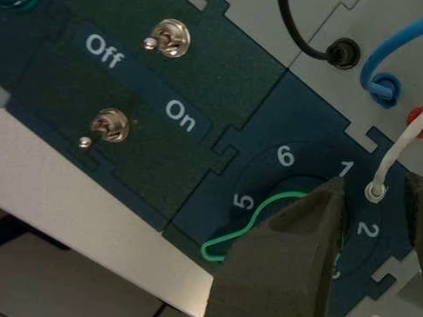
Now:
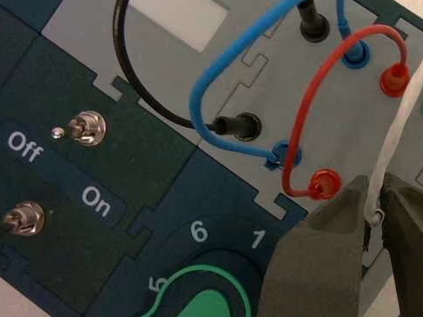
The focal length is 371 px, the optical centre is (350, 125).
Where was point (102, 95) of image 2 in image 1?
[184, 1]
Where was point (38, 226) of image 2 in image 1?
[124, 134]
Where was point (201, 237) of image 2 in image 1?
[287, 162]
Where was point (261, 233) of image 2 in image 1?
[349, 164]
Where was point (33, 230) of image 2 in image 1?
[119, 137]
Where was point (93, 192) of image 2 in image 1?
[177, 106]
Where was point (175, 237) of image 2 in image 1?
[261, 159]
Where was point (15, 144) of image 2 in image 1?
[94, 48]
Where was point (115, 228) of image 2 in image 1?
[200, 144]
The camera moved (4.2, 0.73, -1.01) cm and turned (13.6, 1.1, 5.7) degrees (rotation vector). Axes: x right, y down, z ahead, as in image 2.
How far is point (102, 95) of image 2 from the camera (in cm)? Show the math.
In image 1: (184, 1)
Lens distortion: small
Without the rotation = (184, 1) rotated by (-13.6, -1.1, -5.7) degrees = (176, 109)
Shift in x = 176 - 102 = 74 px
Pixels from centre = 176 - 350 = -174 px
Depth = (focal length · move right - pixels from centre · move ahead) / shift = (371 · 4.2 - (-174) · (-1.01)) / 74 = (1558.2 - 175.74) / 74 = 1382.46 / 74 = 18.7 cm
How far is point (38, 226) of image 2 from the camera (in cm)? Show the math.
In image 1: (124, 134)
Lens distortion: small
Without the rotation = (124, 134) rotated by (-13.6, -1.1, -5.7) degrees = (111, 249)
Shift in x = 111 - 38 = 73 px
Pixels from centre = 111 - 350 = -239 px
Depth = (focal length · move right - pixels from centre · move ahead) / shift = (371 · 4.2 - (-239) · (-1.01)) / 73 = (1558.2 - 241.39) / 73 = 1316.81 / 73 = 18.0 cm
